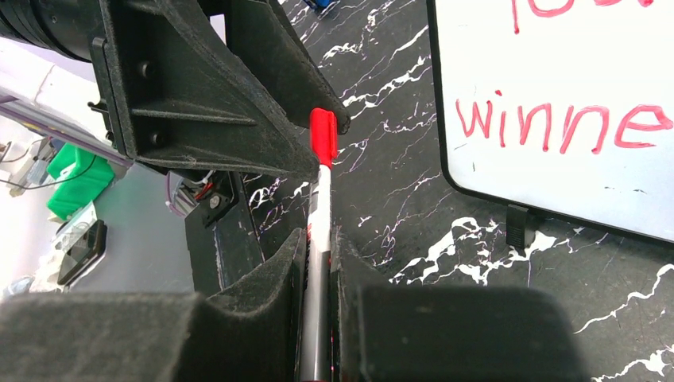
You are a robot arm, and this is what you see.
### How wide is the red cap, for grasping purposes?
Maybe 1.4cm.

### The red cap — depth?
Somewhere near 18.4cm.

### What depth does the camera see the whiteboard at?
Roughly 17.7cm.

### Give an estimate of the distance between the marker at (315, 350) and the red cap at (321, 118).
12.1cm

